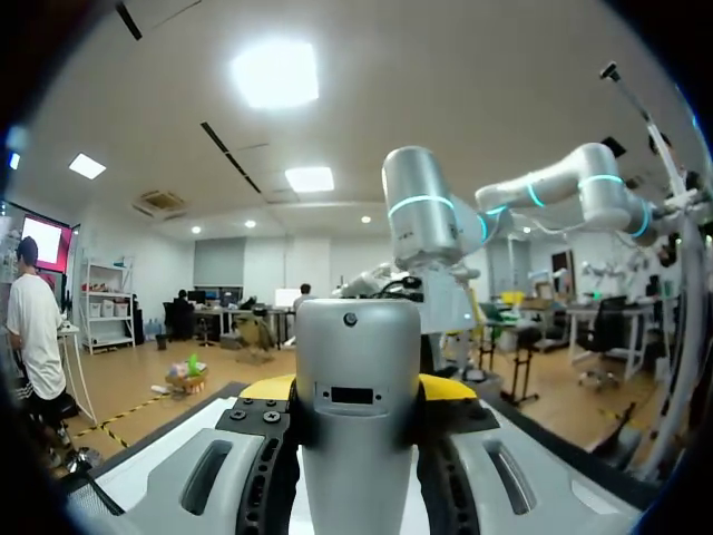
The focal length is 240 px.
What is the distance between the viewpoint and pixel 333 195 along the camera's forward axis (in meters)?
3.631

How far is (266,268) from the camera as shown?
15.593 ft

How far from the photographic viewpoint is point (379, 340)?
0.075 meters

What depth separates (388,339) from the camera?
0.075 metres

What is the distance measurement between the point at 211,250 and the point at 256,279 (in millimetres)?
1467

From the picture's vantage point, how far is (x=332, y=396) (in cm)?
7.4

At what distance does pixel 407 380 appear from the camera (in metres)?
0.077

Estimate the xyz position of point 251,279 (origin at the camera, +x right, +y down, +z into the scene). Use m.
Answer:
(-2.401, 0.072, 4.717)

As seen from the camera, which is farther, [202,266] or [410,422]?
[202,266]

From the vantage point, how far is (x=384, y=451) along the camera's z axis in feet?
0.228

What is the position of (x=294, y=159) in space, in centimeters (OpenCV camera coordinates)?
(-81.7, -140.3, 253.0)

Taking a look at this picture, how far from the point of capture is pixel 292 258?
15.704 feet

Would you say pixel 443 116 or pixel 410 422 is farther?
pixel 443 116

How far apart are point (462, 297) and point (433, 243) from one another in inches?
2.98

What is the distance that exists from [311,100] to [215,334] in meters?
4.766

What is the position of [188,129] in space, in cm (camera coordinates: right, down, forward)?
(-172.5, -145.4, 152.3)

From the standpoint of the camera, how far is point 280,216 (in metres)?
4.144

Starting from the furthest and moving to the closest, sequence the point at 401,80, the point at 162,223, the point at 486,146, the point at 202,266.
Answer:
the point at 202,266 → the point at 162,223 → the point at 486,146 → the point at 401,80

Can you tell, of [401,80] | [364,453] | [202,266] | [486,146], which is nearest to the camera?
[364,453]

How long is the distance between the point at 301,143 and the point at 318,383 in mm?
2689

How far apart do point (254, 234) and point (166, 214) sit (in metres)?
2.081

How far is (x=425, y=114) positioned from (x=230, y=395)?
7.966 feet

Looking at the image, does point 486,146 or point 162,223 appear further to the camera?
point 162,223
